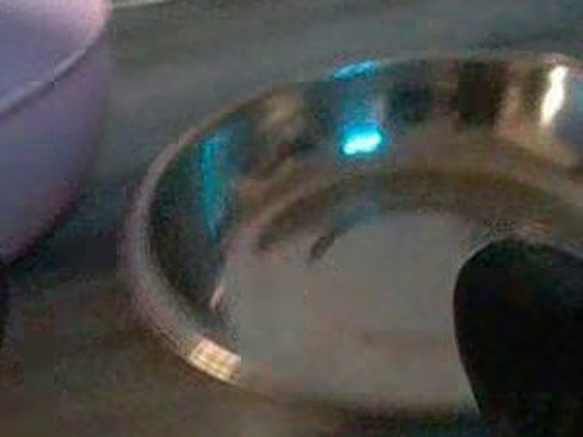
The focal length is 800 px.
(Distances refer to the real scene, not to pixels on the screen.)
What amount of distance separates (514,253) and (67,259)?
0.158 meters

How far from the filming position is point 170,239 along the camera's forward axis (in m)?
0.200

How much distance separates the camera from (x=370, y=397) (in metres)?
0.135

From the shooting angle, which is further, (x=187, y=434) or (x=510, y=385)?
(x=187, y=434)

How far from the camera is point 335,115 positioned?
0.773 feet

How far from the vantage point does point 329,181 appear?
228mm

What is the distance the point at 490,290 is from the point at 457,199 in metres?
0.128

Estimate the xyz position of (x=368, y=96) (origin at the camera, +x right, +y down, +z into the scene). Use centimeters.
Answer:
(2.2, -3.6, 23.6)

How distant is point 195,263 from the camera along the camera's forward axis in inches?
8.04

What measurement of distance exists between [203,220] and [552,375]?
0.142 m

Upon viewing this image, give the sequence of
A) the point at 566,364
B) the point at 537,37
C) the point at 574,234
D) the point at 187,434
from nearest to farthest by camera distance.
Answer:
the point at 566,364
the point at 187,434
the point at 574,234
the point at 537,37

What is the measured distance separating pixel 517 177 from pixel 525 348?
0.142m

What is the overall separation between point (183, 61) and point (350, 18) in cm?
7.8

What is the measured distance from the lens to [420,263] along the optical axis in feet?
0.673

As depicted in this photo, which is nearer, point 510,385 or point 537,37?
point 510,385

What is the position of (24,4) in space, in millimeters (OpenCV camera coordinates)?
(-90, -72, 257)

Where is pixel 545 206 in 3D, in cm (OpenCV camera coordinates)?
(6.5, -0.3, 21.3)

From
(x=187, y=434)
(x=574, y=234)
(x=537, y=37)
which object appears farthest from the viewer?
(x=537, y=37)

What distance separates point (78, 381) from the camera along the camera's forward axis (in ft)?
0.609

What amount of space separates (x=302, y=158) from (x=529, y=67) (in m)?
0.066

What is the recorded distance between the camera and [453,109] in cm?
23.1

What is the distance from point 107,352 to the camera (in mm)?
193
